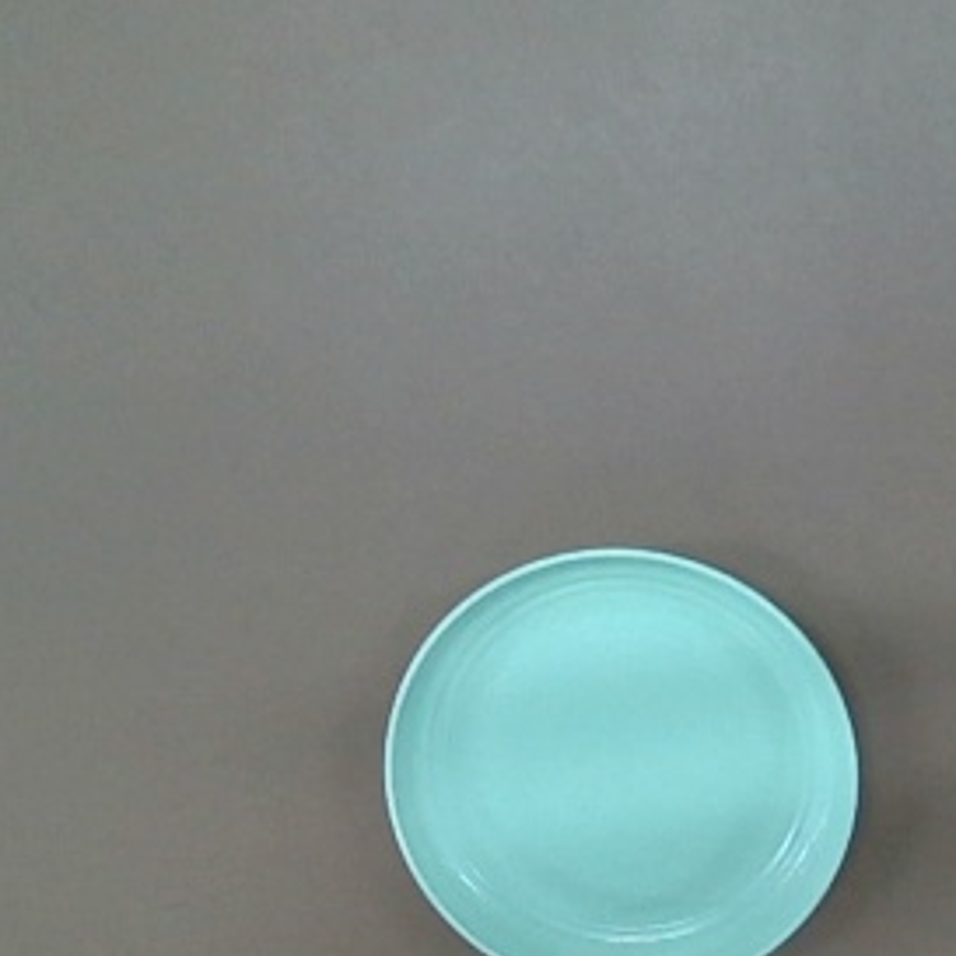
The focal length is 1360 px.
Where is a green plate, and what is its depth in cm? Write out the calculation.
Location: (618, 761)
Opposite edges: (386, 773), (856, 773)
Size in pixels = 856 − 386 = 470 px
True size ≈ 19.6 cm
Depth = focal length × true size ÷ size in pixels = 1360 × 19.6 ÷ 470 = 56.7 cm
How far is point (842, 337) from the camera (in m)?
0.539
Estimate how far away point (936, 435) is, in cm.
54.7
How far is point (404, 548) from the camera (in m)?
0.569
